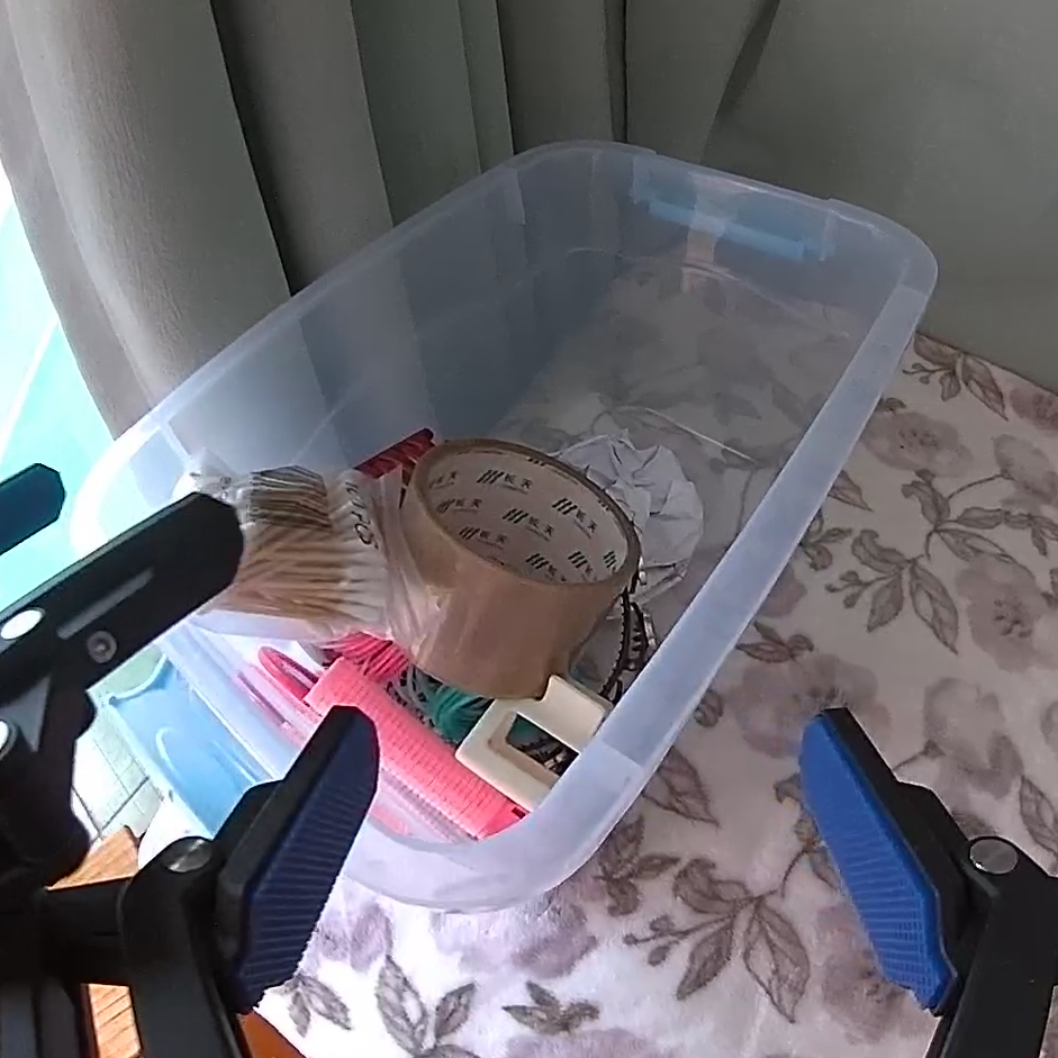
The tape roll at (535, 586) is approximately 8 cm in width.
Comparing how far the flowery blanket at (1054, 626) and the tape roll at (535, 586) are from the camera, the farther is the flowery blanket.
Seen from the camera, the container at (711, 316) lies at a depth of 34 cm.
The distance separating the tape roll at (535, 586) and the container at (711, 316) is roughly 19 cm.
